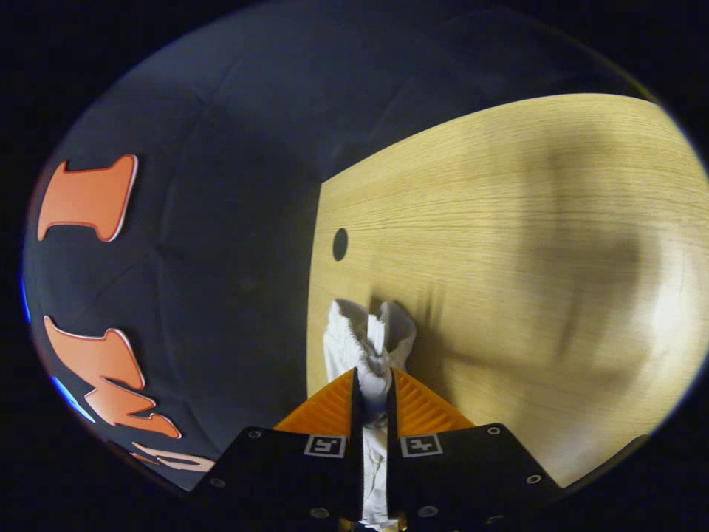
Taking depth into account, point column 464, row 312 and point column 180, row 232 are 40.0 centimeters apart.
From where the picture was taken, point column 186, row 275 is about 31.4 centimeters away.
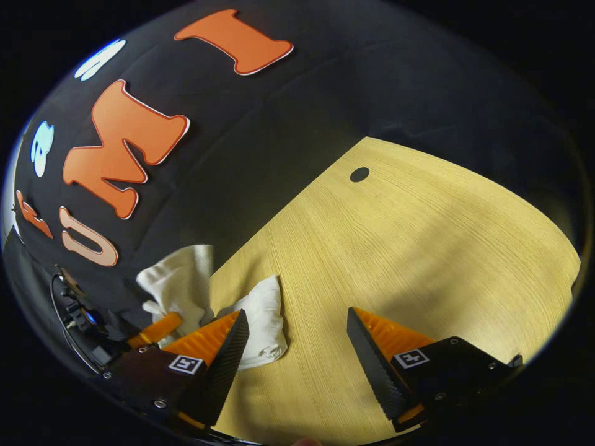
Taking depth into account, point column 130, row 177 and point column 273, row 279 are 46.9 centimeters apart.
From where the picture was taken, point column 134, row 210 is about 42.2 centimeters away.
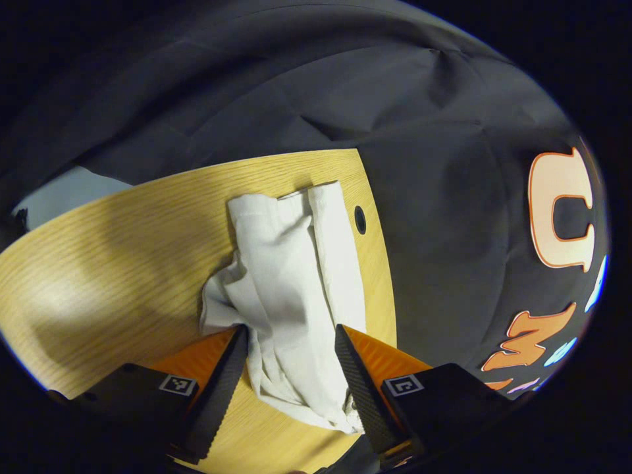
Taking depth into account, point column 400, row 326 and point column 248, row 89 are 90.8 centimeters apart.
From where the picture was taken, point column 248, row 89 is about 33.7 centimeters away.
